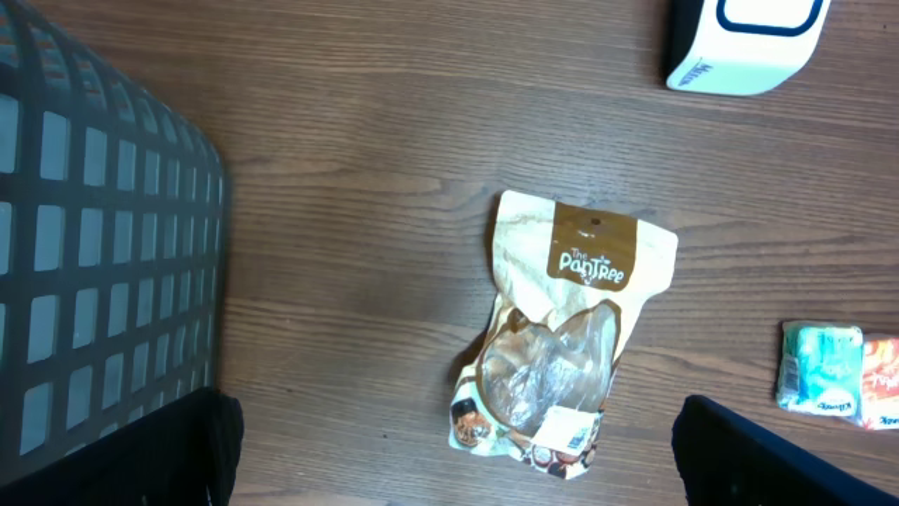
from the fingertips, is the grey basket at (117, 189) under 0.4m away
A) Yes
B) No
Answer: A) Yes
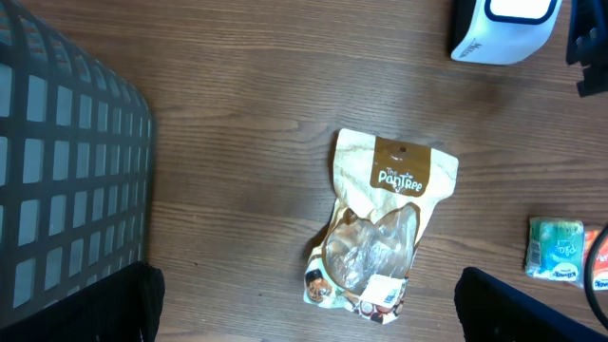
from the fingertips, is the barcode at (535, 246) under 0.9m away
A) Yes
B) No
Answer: A) Yes
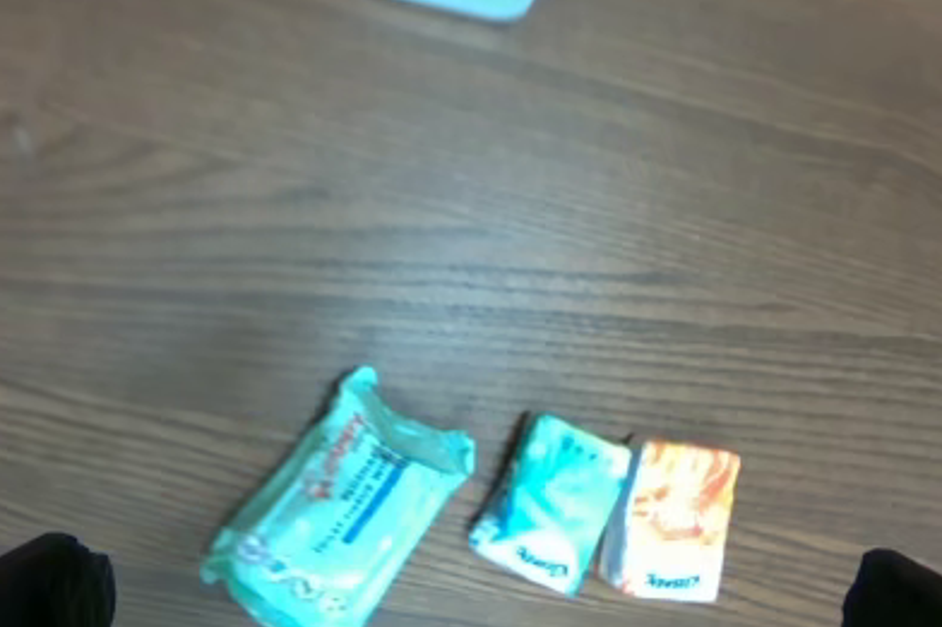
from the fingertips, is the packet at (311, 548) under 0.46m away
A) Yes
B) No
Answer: A) Yes
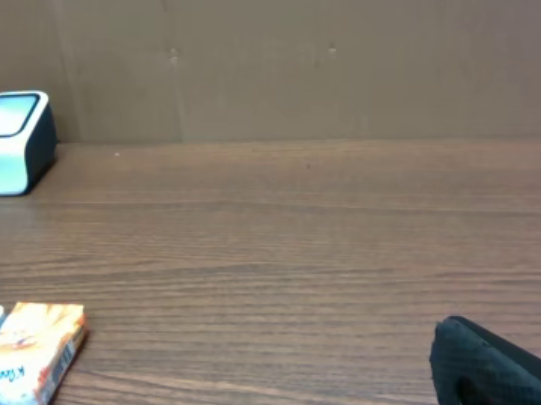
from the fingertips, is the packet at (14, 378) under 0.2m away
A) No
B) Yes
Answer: A) No
